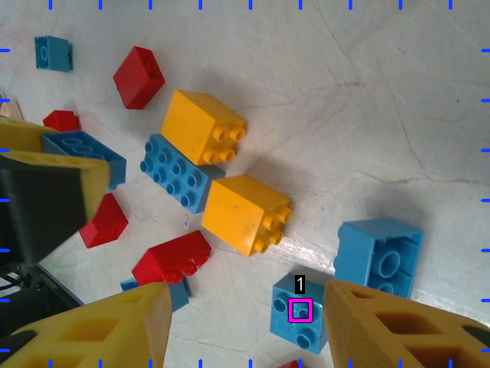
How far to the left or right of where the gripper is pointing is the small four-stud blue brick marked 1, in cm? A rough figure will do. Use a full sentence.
Centering the tool tip on the small four-stud blue brick marked 1 calls for a sideways translation of 3 cm to the right.
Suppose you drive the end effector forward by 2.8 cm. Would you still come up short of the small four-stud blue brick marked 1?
yep
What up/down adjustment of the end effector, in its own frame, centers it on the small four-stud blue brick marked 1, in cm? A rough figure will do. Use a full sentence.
Looking through the wrist camera, the vertical separation between the gripper's forward line and the small four-stud blue brick marked 1 is 6 cm down.
